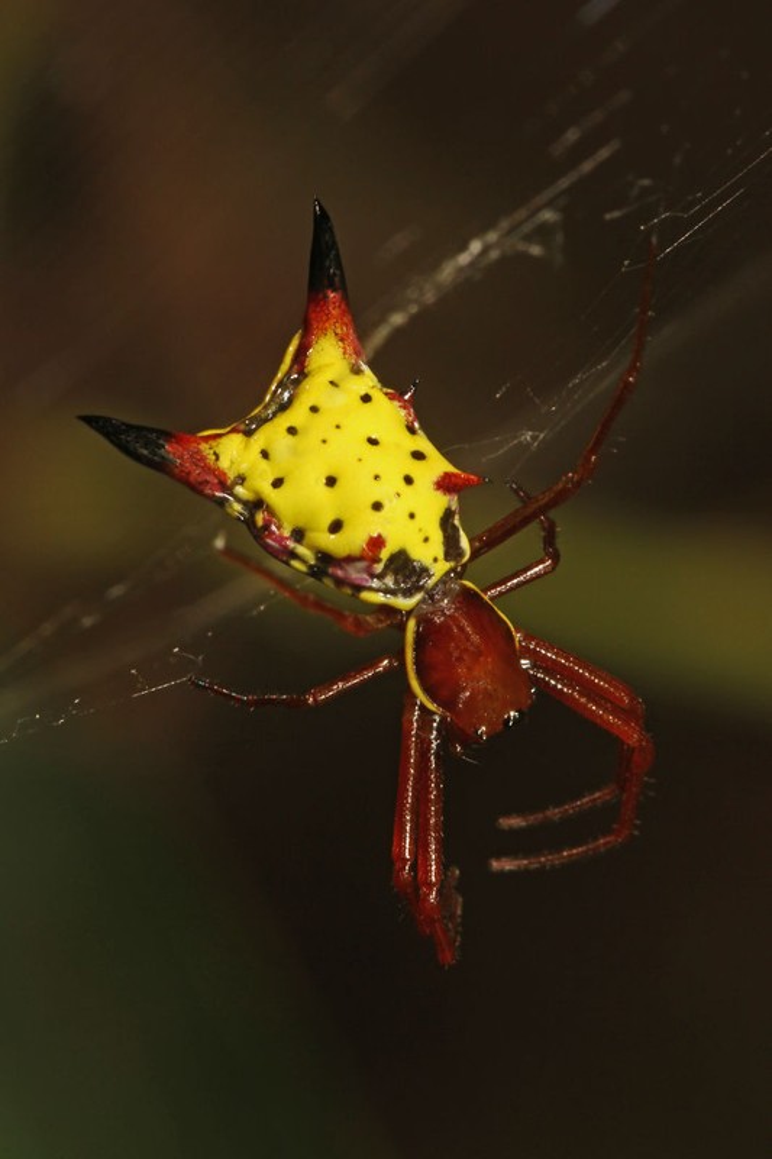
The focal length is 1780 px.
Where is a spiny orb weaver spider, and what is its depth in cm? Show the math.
Position in the image: (407, 567)
Edge pixels: (315, 202), (564, 862)
Size in the image = √((564 - 315)² + (862 - 202)²) = 705 px
Physical size ≈ 1.2 cm
Depth = focal length · physical size / size in the image = 1780 · 1.2 / 705 = 3.0 cm
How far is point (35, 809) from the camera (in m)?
0.04
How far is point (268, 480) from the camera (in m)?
0.03
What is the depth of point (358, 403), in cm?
3.0
